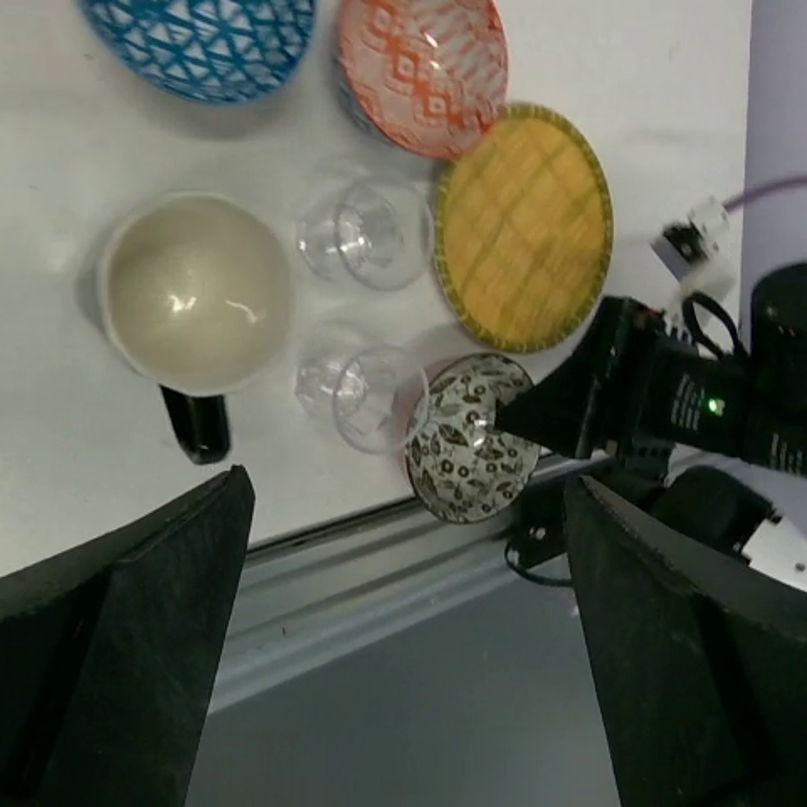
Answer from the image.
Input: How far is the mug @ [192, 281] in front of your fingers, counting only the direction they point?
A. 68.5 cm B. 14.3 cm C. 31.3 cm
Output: B
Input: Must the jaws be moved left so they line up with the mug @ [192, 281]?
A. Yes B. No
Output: A
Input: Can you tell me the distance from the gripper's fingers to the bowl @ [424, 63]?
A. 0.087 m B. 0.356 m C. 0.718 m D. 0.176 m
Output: B
